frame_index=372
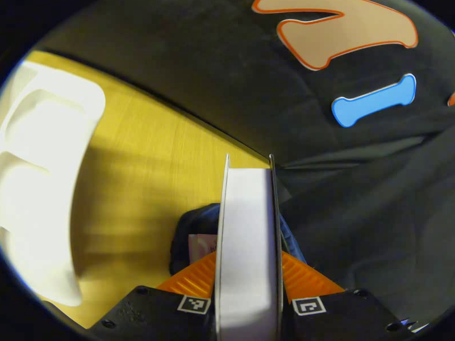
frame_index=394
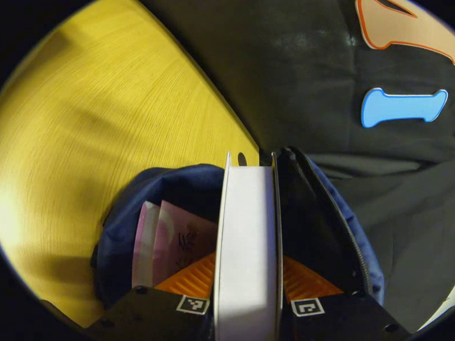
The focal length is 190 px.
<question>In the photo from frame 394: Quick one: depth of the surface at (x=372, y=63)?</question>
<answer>18.9 centimeters</answer>
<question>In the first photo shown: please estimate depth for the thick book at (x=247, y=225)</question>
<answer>10.6 centimeters</answer>
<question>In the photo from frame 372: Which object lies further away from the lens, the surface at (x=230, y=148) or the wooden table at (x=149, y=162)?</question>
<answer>the surface at (x=230, y=148)</answer>
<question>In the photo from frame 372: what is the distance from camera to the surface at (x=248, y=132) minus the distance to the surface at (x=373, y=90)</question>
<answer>22.4 centimeters</answer>
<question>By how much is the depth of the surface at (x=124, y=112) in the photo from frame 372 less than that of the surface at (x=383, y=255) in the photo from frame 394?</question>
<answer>27.0 centimeters</answer>
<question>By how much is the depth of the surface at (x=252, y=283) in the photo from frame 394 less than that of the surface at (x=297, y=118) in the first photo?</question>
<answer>32.3 centimeters</answer>
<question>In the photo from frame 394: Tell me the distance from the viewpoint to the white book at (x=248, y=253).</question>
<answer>9.6 centimeters</answer>
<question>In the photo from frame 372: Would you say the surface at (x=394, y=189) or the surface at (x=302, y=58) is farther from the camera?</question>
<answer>the surface at (x=394, y=189)</answer>
